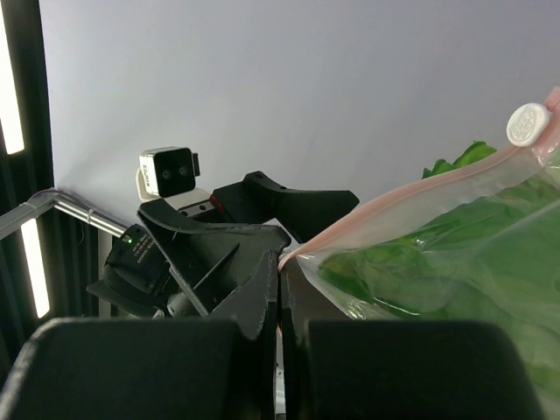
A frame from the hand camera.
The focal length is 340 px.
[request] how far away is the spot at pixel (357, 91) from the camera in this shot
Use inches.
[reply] I'd say 20.6 in.
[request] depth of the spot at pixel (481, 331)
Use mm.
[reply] 34 mm, roughly.
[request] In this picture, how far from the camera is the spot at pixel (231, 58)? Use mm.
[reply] Its depth is about 550 mm.
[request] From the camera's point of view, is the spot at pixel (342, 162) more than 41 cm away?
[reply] yes
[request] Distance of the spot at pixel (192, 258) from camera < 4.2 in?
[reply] no
